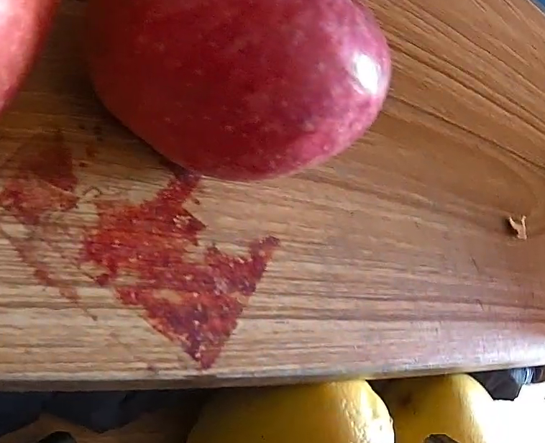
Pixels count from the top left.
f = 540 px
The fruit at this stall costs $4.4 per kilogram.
**Question:** In this picture, how far from the camera is pixel (113, 33)?
**Answer:** 3.7 inches

**Question:** Which one is closer to the lens, the wooden shelf at (388, 307) or the red stain at (158, 258), in this image?
**Answer:** the red stain

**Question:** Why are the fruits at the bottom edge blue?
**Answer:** The fruits at the bottom edge are yellow, not blue.

**Question:** Which one is farther, camera-wise: pixel (83, 347) or pixel (234, 334)?
**Answer:** pixel (234, 334)

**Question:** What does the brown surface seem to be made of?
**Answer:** It seems to be made of wood or a wood-look laminate.

**Question:** Kindly provide the distance between the red stain at (158, 258) and pixel (188, 288).
**Answer:** 0.4 inches

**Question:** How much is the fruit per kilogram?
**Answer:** The fruit costs $4.4 per kilogram.

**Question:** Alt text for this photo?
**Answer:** Reddish fruit on a wood-grain surface beside a dark red stain, with yellow fruit below.

